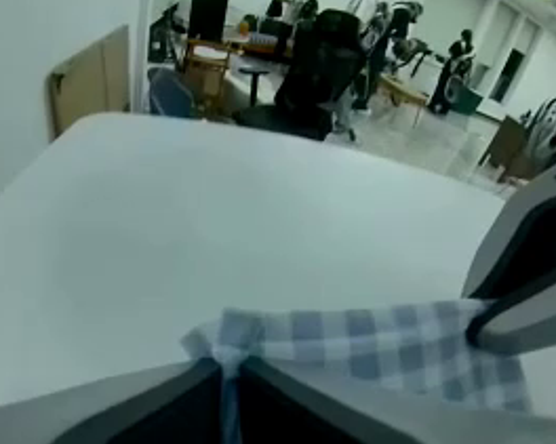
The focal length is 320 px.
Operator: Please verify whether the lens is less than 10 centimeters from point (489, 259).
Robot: no
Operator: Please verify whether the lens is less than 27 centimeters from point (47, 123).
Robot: no
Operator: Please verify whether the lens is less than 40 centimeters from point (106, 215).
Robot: yes
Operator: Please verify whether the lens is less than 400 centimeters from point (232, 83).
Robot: yes
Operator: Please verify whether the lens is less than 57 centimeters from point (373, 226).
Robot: yes
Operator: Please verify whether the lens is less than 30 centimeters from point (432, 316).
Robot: yes
